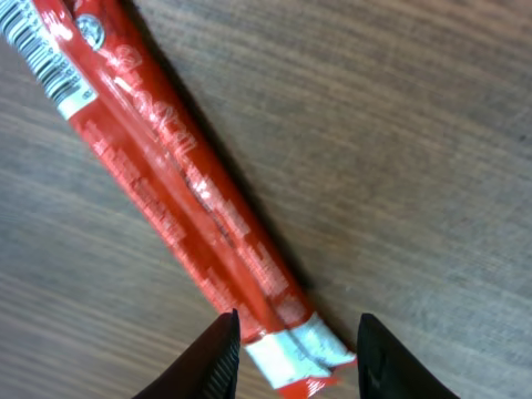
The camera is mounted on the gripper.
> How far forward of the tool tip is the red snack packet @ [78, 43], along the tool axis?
Something like 0.025 m.
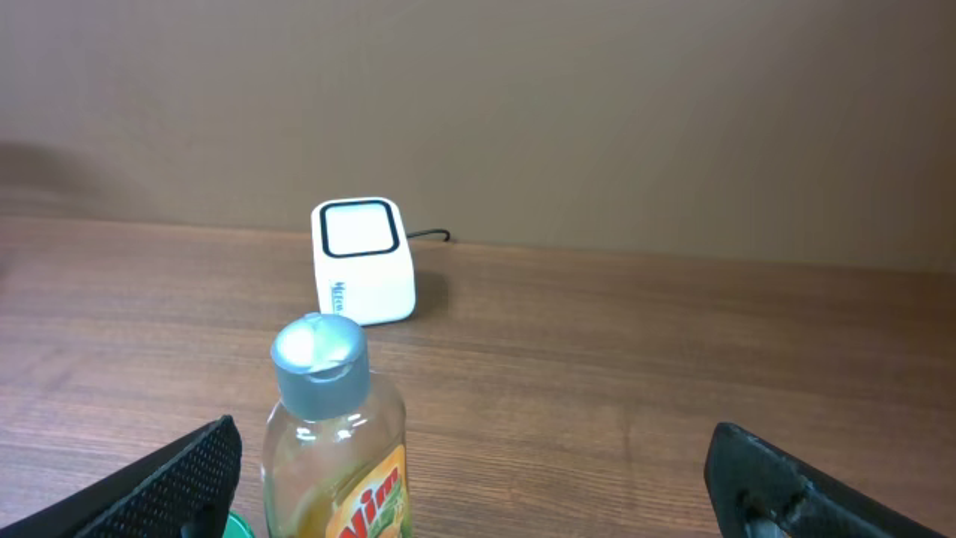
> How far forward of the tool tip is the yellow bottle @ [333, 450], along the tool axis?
Something like 0.050 m.
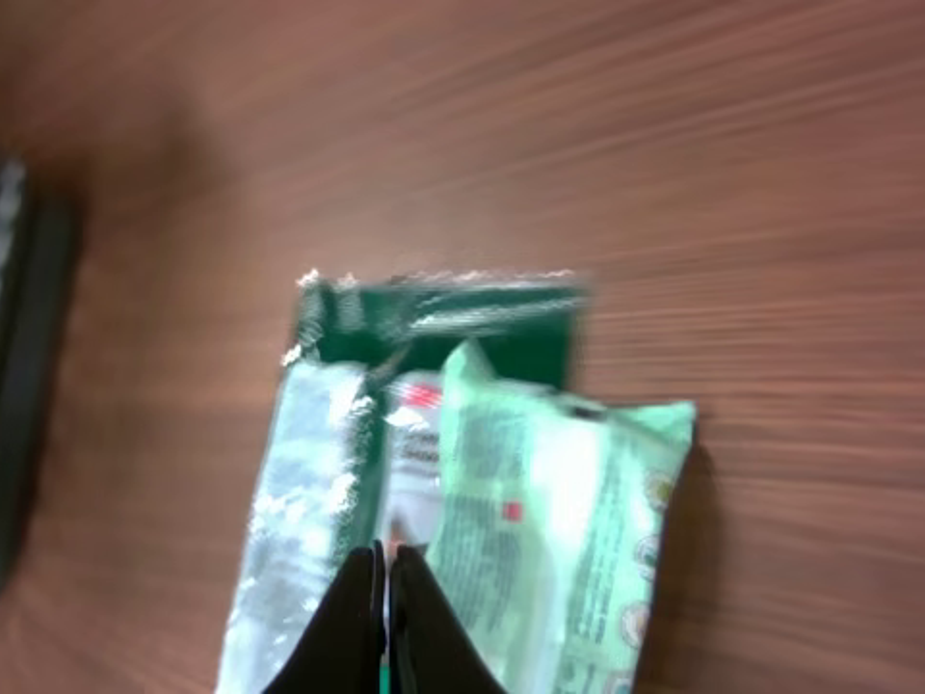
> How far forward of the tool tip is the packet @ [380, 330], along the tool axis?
Something like 0.182 m.
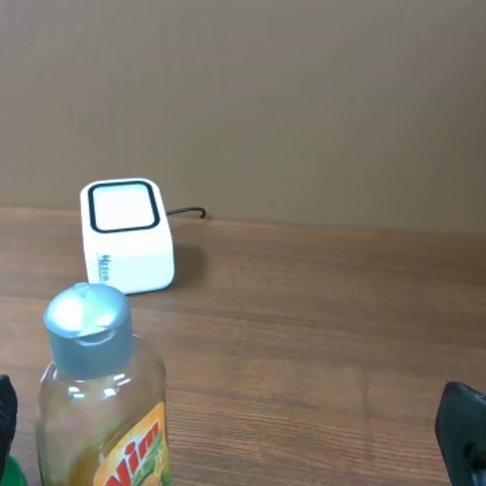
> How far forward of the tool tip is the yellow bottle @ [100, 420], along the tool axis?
Something like 0.049 m.
